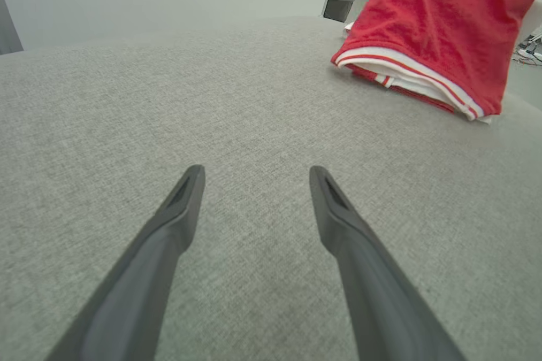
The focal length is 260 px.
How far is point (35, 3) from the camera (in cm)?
42.8
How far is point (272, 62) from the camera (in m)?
0.26
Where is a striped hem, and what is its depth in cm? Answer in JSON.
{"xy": [409, 72], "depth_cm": 24.1}
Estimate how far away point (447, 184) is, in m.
0.17
